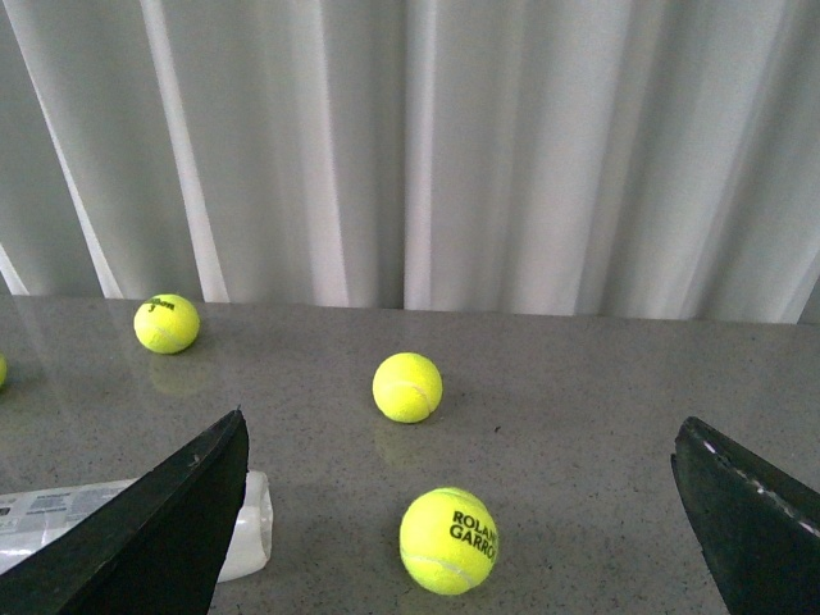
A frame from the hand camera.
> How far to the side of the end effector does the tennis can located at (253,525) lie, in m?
0.108 meters left
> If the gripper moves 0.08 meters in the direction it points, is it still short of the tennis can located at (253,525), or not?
Yes
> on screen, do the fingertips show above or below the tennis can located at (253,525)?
Above
